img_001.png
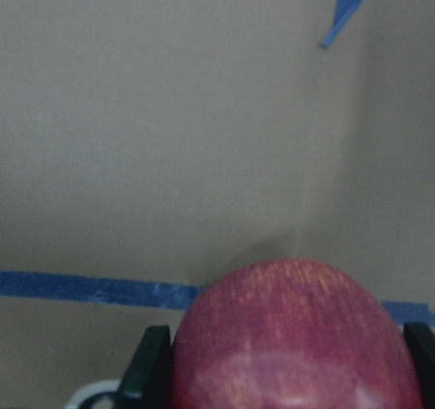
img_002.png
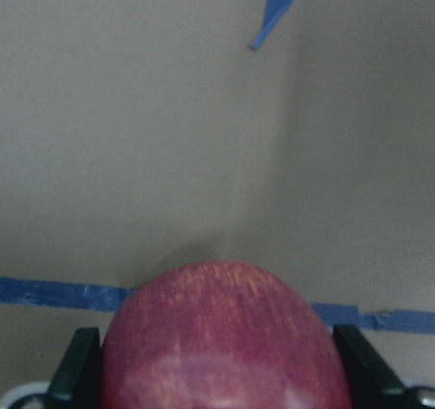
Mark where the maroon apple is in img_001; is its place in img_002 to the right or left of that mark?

left

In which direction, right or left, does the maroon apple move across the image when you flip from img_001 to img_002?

left

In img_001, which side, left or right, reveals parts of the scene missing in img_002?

left

